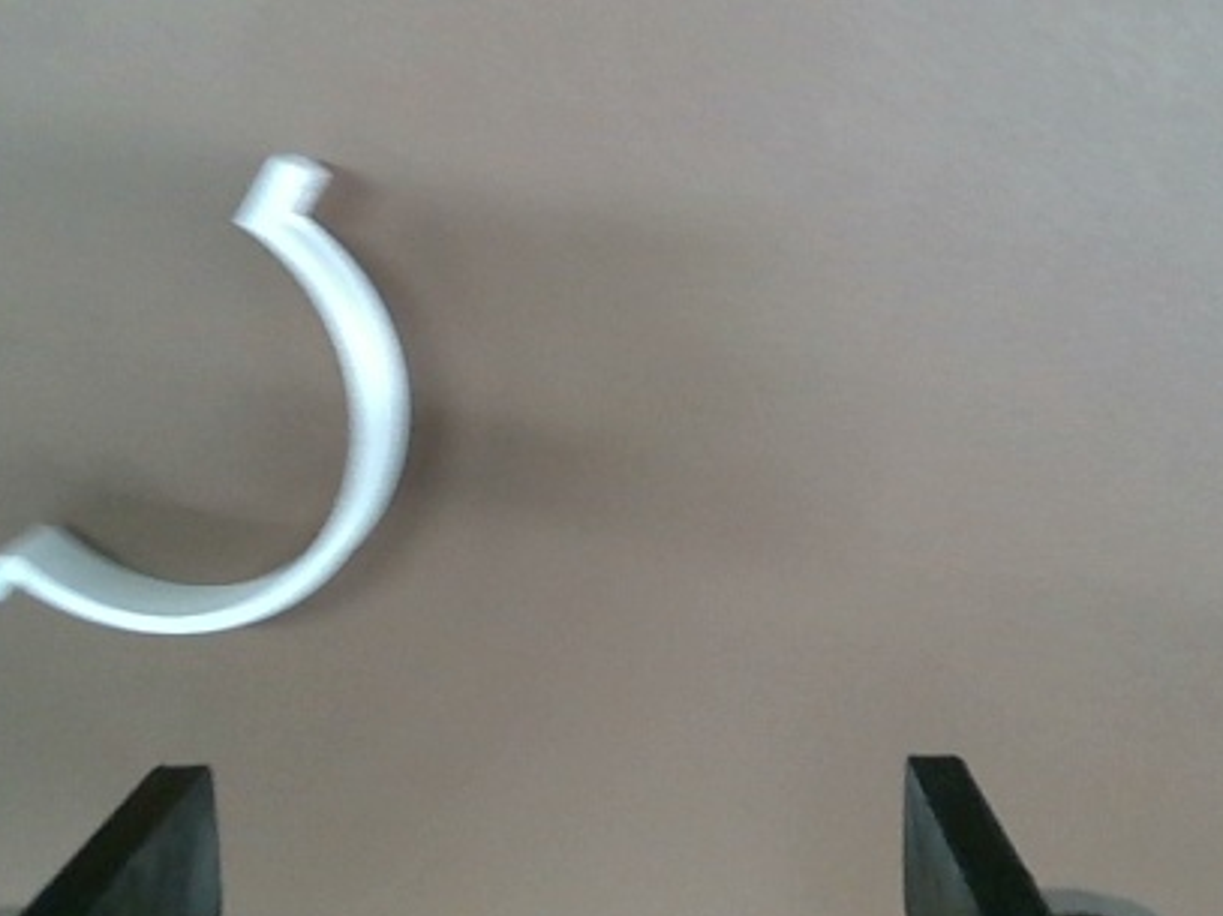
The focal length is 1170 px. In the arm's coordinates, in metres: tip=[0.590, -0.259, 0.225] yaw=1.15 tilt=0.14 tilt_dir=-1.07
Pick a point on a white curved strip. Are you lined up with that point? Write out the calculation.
White curved strip: pixel (52, 566)
Where the gripper would land: (667, 393)
Offset right in the picture ~ -0.215 m
Offset up in the picture ~ -0.057 m
Picture right, in the arm's axes = (cos(yaw), sin(yaw)) = (cos(1.15), sin(1.15)) = (0.408, 0.913)
Picture up, in the arm's axes = (-sin(yaw), cos(yaw)) = (-0.913, 0.408)
Move = offset right * picture right + offset up * picture up = -0.215 * (0.408, 0.913) + (-0.057) * (-0.913, 0.408) = (-0.036, -0.220) m
Goal = tip + move = (0.590, -0.259) + (-0.036, -0.220) = (0.554, -0.479) m
Length of the move = sqrt((-0.036)**2 + (-0.220)**2) = 0.223 m
Lined up (within 0.02 m)? 0.223 >= 0.02, so no
